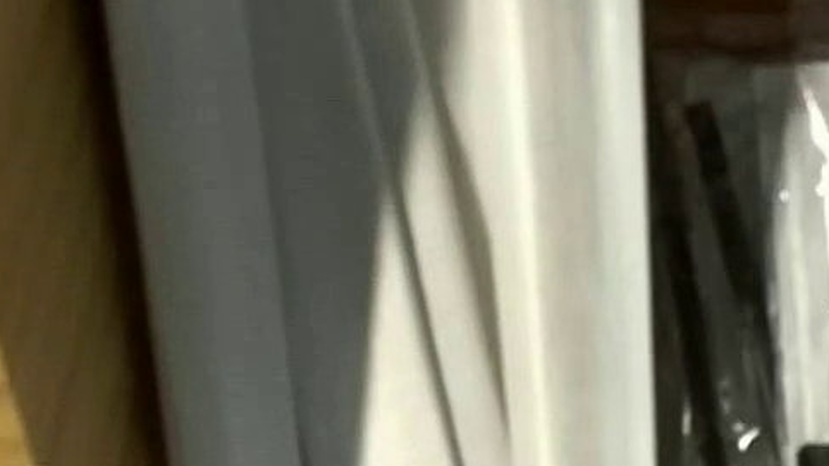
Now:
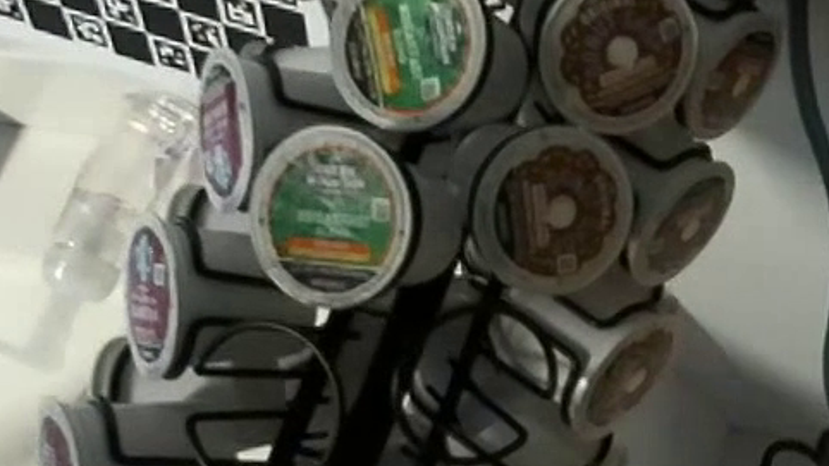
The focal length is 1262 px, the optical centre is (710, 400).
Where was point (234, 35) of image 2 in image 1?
out of view
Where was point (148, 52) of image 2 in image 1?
out of view
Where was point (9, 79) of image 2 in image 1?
out of view
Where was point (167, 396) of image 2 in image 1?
out of view
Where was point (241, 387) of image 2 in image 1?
out of view
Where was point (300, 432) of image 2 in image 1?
out of view
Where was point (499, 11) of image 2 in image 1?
out of view
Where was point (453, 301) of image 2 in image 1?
out of view
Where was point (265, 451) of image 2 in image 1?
out of view
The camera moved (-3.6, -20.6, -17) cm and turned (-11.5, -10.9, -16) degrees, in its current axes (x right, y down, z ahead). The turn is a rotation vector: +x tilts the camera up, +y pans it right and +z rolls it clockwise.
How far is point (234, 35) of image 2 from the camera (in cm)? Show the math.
Same point in image 1: out of view, so can't triangulate
Estimated depth ≈ 55.6 cm
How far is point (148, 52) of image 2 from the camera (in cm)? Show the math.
Same point in image 1: out of view, so can't triangulate
Estimated depth ≈ 57.9 cm
